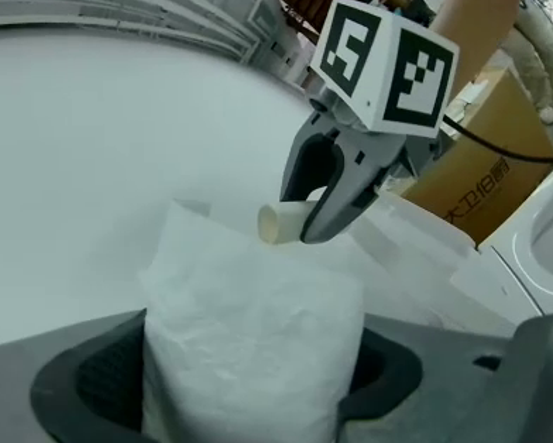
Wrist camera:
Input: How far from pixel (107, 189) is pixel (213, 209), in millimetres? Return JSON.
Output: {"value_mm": 198}
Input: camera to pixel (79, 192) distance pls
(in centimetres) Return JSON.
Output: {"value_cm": 23.5}
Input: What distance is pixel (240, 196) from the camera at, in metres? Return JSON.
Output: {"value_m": 0.479}
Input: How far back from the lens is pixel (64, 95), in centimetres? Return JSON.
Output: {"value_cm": 32.5}
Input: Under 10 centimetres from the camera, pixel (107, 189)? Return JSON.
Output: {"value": false}
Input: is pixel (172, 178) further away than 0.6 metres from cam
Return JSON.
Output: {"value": false}
